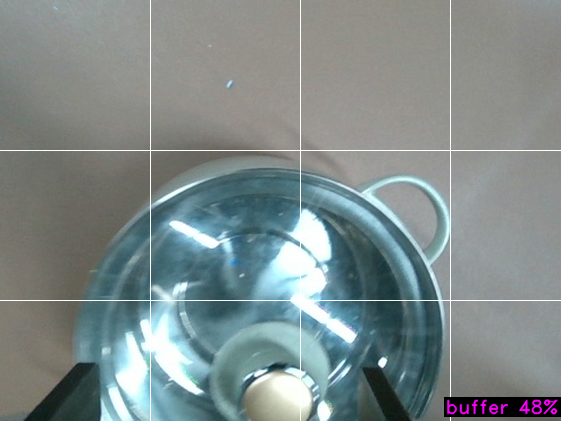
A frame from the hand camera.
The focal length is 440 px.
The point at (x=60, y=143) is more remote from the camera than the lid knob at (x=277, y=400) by 15 cm.
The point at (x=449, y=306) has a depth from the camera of 44 cm.
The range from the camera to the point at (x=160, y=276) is 31 cm.
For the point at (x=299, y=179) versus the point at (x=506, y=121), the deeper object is the point at (x=506, y=121).
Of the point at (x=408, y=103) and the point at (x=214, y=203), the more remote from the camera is the point at (x=408, y=103).
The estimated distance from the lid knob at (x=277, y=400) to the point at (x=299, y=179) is 13 cm.
